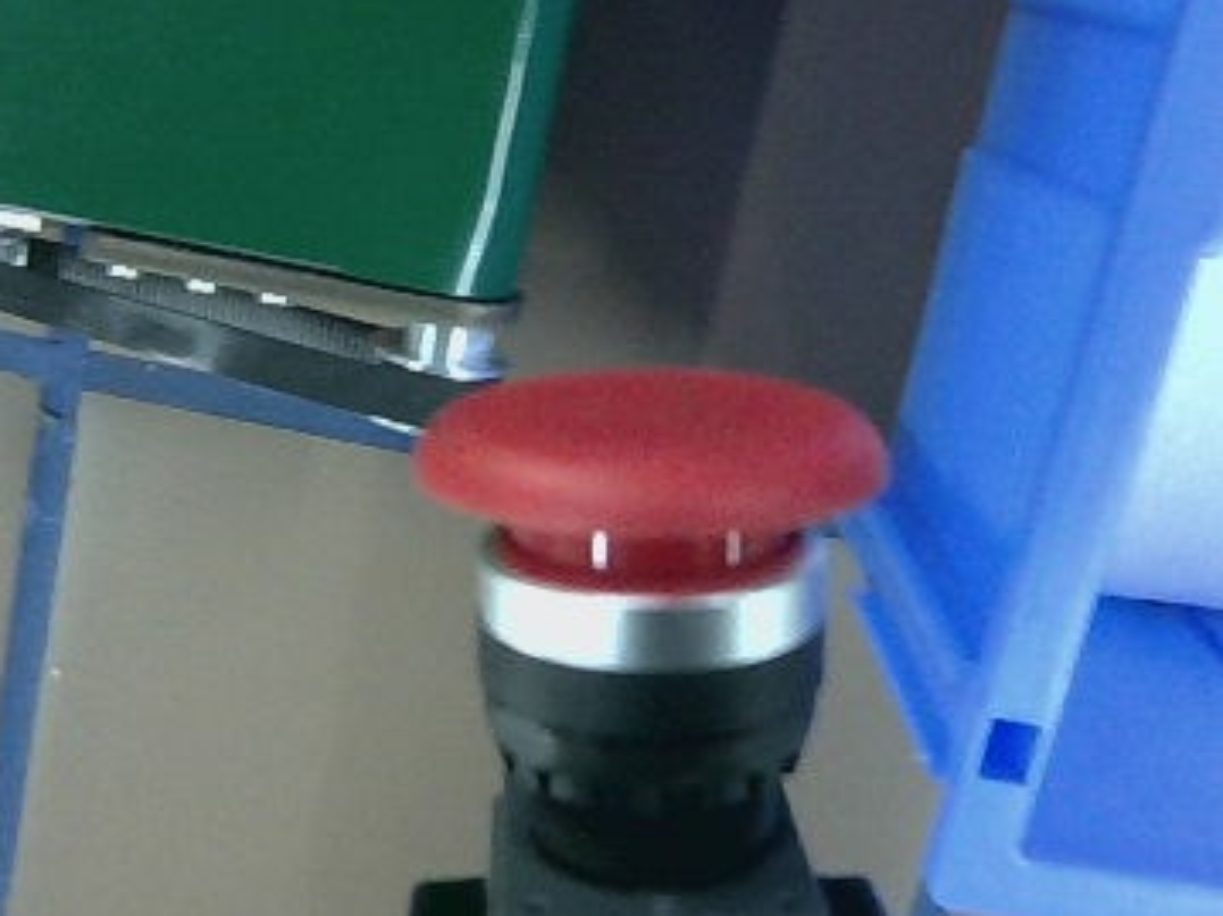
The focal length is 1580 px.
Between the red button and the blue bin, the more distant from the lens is the blue bin.
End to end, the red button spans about 41 millimetres.
